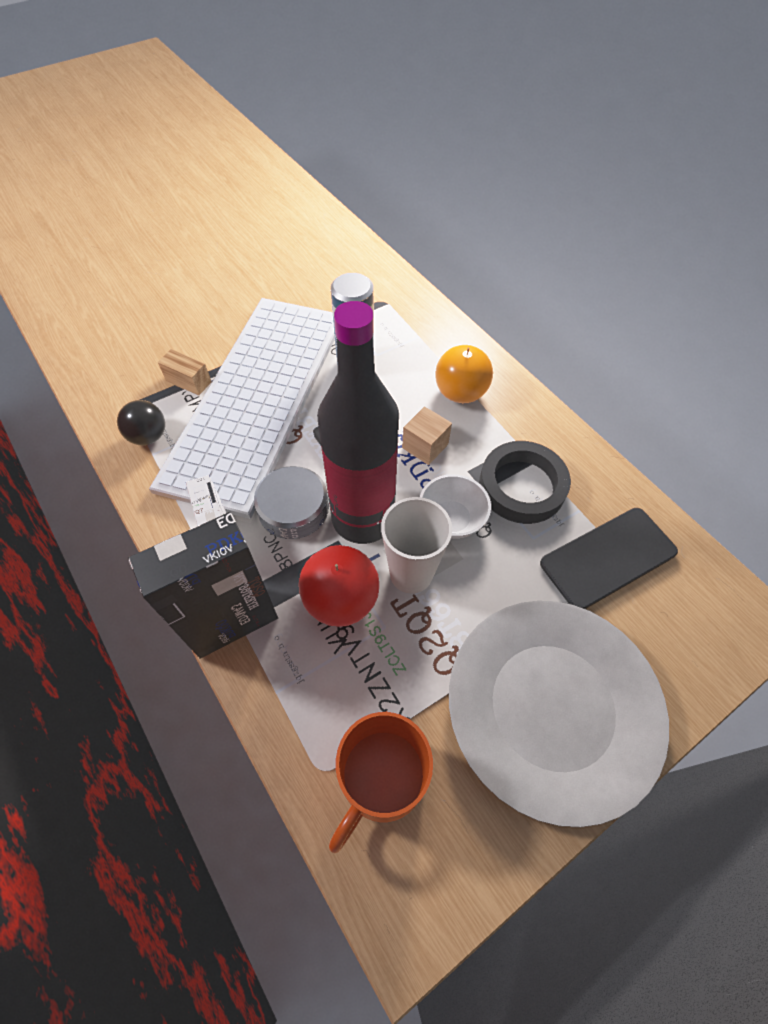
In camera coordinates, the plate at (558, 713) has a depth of 572 mm.
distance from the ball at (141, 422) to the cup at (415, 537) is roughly 363 mm
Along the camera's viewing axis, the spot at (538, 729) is 564 mm out.
